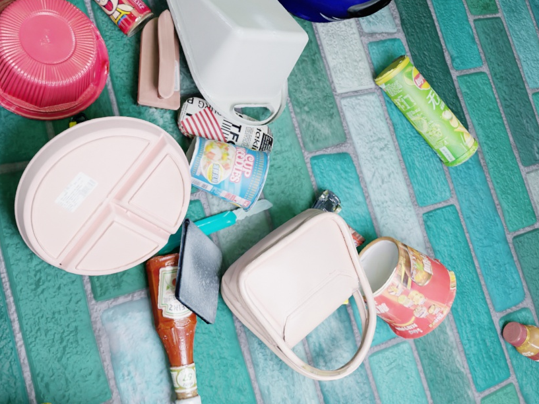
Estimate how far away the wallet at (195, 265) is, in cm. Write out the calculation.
Edge pixels: (185, 219), (211, 323)
True size parallel to the image plane ≈ 14.8 cm
Size in the image = √((211 − 185)² + (323 − 219)²) = 107 px
Focal length ≈ 610 px
Depth = focal length × true size ÷ size in the image = 610 × 14.8 ÷ 107 = 84.4 cm
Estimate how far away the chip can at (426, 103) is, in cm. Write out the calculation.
Edge pixels: (388, 66), (467, 159)
True size parallel to the image plane ≈ 22.3 cm
Size in the image = √((467 − 388)² + (159 − 66)²) = 122 px
Depth = focal length × true size ÷ size in the image = 610 × 22.3 ÷ 122 = 111.5 cm
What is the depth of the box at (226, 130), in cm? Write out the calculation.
Edge pixels: (177, 115), (272, 134)
True size parallel to the image plane ≈ 14.9 cm
Size in the image = √((272 − 177)² + (134 − 115)²) = 97 px
Depth = focal length × true size ÷ size in the image = 610 × 14.9 ÷ 97 = 93.7 cm
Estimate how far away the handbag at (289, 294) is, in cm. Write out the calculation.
Edge pixels: (262, 238), (361, 363)
True size parallel to the image plane ≈ 22.9 cm
Size in the image = √((361 − 262)² + (363 − 238)²) = 159 px
Depth = focal length × true size ÷ size in the image = 610 × 22.9 ÷ 159 = 87.9 cm
